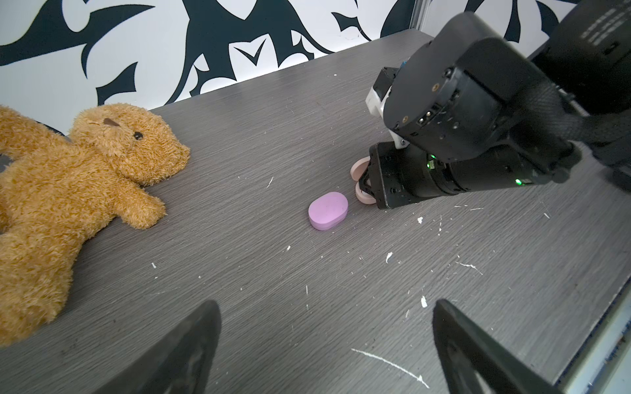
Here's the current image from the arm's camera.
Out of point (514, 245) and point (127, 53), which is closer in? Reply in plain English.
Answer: Point (514, 245).
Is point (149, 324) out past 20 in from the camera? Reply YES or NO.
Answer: NO
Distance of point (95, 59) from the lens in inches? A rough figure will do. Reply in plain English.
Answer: About 17 in.
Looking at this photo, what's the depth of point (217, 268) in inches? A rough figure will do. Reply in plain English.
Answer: It's about 11 in away.
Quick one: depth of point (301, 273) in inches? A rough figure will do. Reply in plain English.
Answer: Approximately 11 in.
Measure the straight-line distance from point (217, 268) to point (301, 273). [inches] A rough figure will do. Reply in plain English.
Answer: Around 4 in.
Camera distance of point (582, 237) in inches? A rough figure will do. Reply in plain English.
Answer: It's roughly 12 in from the lens.
